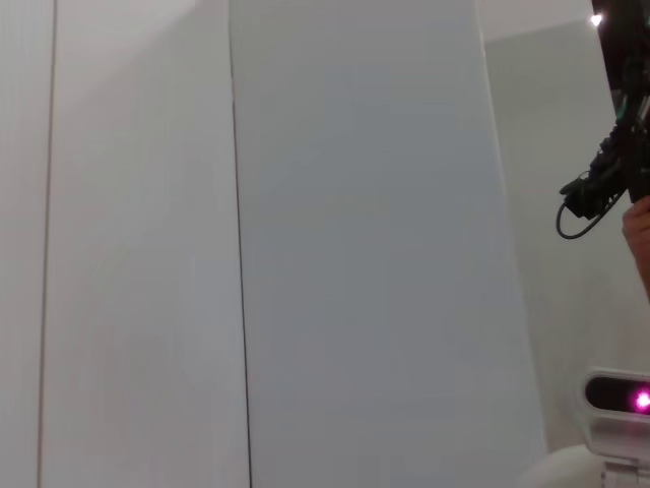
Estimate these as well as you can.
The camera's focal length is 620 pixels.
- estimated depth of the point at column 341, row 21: 101 centimeters
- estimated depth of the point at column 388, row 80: 96 centimeters
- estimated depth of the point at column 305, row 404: 86 centimeters
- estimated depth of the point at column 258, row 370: 89 centimeters
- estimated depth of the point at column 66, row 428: 54 centimeters
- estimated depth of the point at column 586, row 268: 159 centimeters
